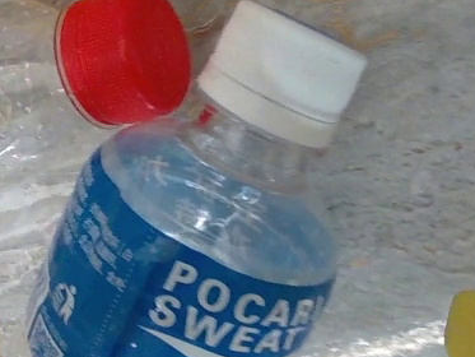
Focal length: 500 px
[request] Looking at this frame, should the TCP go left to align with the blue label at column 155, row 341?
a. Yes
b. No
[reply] a
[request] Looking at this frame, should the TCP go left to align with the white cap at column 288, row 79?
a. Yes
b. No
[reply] b
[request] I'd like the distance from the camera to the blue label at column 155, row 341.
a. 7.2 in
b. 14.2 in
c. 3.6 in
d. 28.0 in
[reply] c
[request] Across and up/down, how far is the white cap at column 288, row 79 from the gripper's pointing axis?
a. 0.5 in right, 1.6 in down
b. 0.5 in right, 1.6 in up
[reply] b
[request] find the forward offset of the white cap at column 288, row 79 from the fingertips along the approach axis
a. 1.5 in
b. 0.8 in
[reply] b
